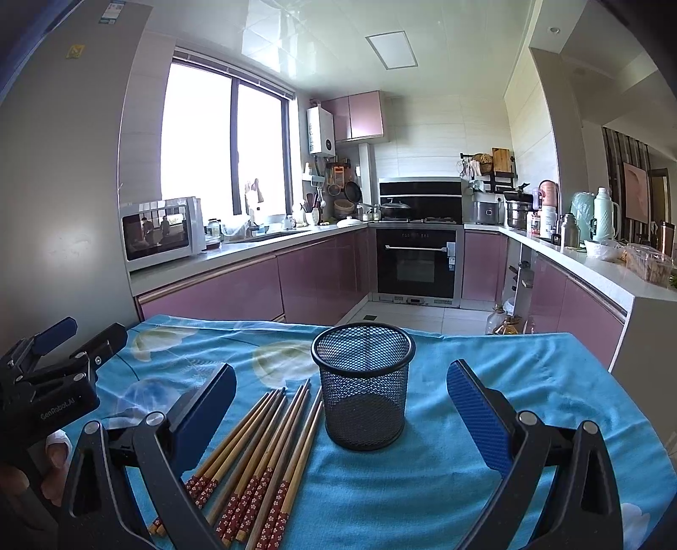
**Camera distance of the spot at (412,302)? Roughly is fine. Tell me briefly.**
Somewhere near 2.5m.

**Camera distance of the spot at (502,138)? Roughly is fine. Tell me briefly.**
Somewhere near 2.0m.

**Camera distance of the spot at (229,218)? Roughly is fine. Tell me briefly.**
Somewhere near 1.6m.

